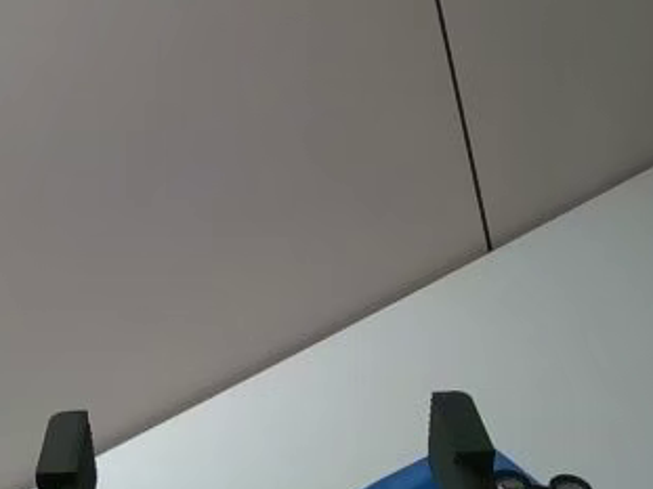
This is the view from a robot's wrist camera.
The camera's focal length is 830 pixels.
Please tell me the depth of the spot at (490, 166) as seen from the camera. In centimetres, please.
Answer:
Approximately 69.0 centimeters.
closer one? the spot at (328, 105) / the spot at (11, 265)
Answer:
the spot at (11, 265)
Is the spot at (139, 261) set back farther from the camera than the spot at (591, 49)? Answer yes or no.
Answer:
no
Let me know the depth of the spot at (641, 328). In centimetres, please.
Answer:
That's 58.1 centimeters.
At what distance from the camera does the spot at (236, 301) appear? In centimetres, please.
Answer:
It's 60.3 centimeters away.
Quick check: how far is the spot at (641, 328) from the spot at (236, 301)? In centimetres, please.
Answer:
I'd say 27.1 centimeters.
